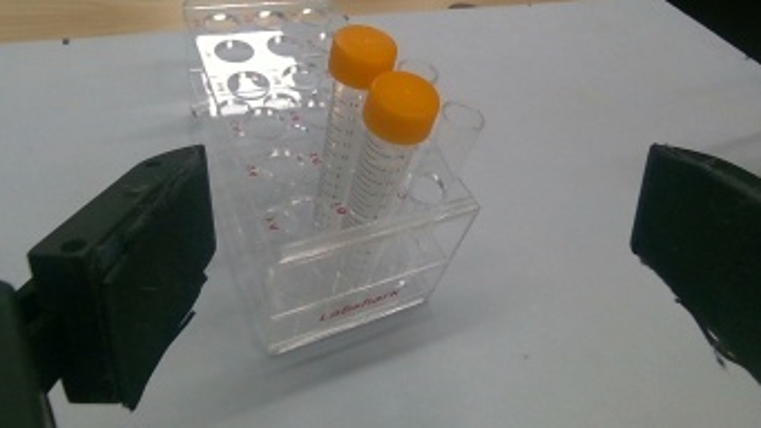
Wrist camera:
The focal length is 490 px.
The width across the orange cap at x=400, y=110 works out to 0.019 m.
